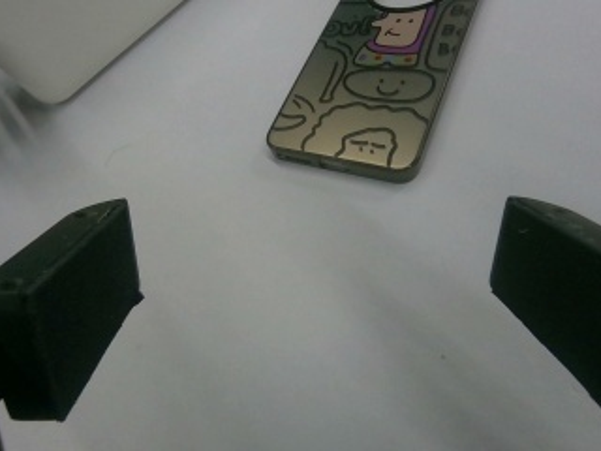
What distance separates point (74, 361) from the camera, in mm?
Around 70 millimetres
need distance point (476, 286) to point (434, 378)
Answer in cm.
Around 3.8 centimetres
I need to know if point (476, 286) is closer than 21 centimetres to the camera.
Yes
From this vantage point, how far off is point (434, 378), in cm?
Around 14.7 centimetres
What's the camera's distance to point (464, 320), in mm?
Around 153 millimetres
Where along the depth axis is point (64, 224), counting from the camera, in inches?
Around 3.2 inches
